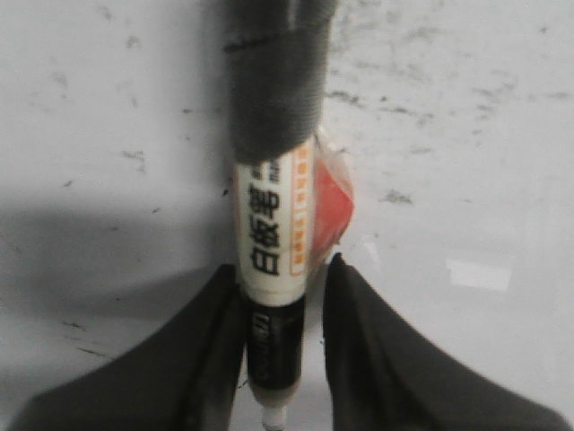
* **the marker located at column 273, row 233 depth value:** 90 millimetres
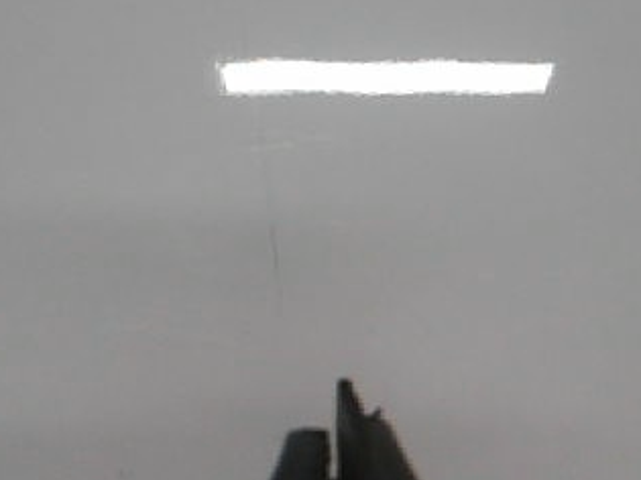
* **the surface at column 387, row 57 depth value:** 305 millimetres
